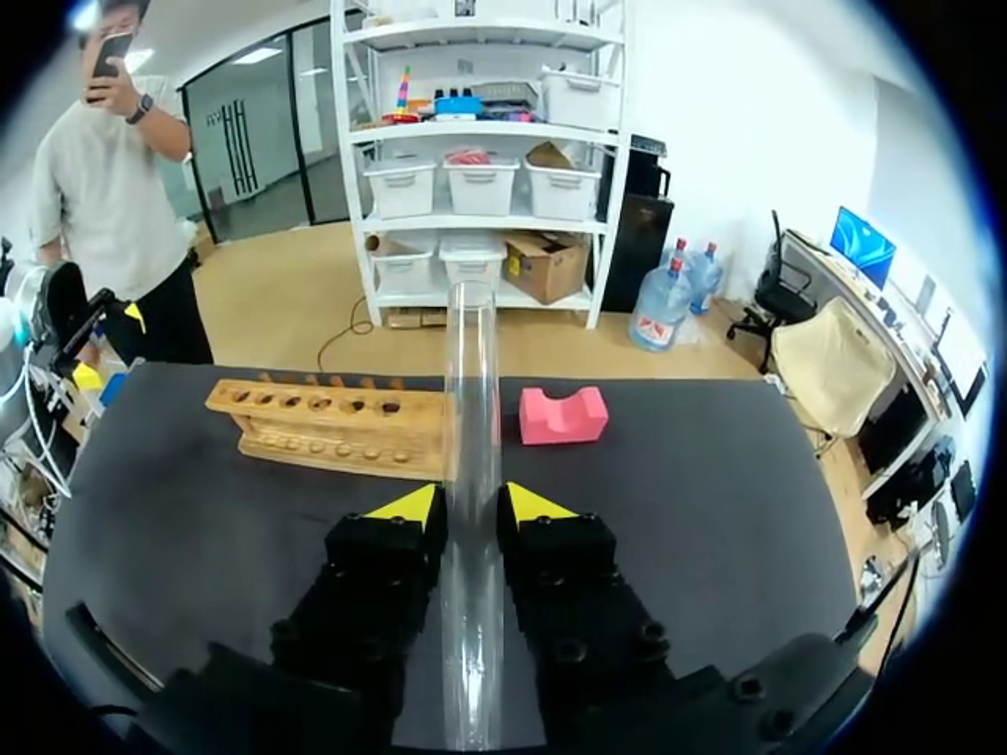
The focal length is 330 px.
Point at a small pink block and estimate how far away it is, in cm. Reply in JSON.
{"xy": [578, 417], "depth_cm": 31.1}
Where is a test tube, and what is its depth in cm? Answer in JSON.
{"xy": [469, 570], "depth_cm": 9.7}
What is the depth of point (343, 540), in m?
0.070
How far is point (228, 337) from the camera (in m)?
1.682
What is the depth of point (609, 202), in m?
1.243
